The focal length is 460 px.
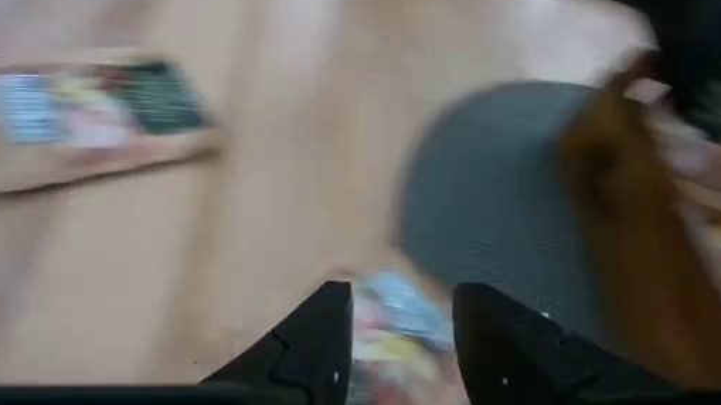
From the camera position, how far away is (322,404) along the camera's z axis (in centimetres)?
6.7

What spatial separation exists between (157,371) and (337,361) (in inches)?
2.75

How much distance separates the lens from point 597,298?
0.197 meters

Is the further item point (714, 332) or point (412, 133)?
point (412, 133)

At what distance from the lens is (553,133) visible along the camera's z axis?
0.276m

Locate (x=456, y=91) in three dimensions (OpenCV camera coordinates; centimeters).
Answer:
(5.7, -6.5, 27.2)

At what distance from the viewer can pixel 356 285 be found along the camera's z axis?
0.160m

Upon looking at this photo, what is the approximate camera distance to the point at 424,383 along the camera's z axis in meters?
0.145

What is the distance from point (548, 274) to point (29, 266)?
0.624 ft

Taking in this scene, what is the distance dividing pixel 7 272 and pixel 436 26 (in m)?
0.283

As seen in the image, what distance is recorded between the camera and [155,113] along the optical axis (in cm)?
18.0

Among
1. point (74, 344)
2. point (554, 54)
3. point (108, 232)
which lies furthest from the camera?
point (554, 54)

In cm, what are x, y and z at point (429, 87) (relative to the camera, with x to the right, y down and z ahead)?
(4.0, -6.6, 26.4)

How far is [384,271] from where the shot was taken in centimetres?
16.9

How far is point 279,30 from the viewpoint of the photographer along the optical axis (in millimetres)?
250

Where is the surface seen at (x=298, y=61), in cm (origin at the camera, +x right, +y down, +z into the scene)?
(-3.2, -7.3, 23.8)

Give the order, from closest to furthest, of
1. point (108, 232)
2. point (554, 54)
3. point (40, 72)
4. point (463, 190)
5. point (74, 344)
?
point (74, 344) → point (108, 232) → point (40, 72) → point (463, 190) → point (554, 54)

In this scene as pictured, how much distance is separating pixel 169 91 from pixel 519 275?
16.6 centimetres

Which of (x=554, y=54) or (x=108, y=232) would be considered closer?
(x=108, y=232)

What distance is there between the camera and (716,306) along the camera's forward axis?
15.2 centimetres

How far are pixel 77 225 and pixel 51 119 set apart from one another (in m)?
0.048

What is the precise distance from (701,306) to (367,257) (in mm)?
117
